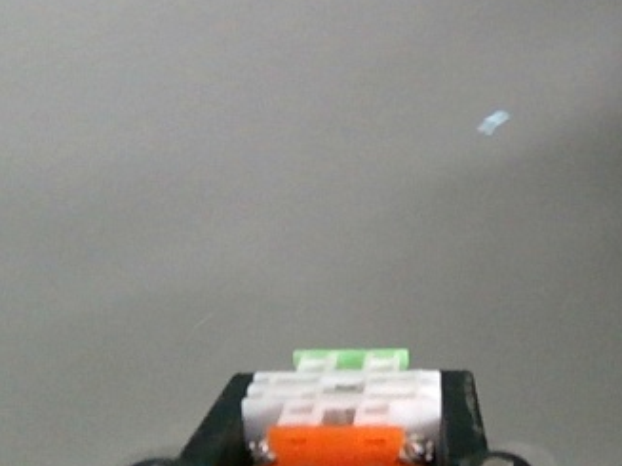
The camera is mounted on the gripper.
I wonder if point (349, 423) is further away from the camera than point (223, 139). (Y/N)
Answer:
N
Identify whichever of point (402, 438) and point (122, 428) lies farther from the camera.
Answer:
point (122, 428)
Give me the depth of point (455, 145). (in centimeters) Digits only.
Answer:
31.3
What's the camera's distance to point (400, 286)? (in centimeters) Digits only.
Answer:
34.7
How far into the scene is point (537, 447), counting from the camera? (in centimeters) Digits only.
Answer:
38.0
Kindly provide the distance between point (402, 438) and point (223, 139). (in centimeters) Digits only.
Answer:
21.7
Compute the norm of the vector from point (122, 428) to point (349, 423). (in centimeters) Digits only.
Answer:
29.3
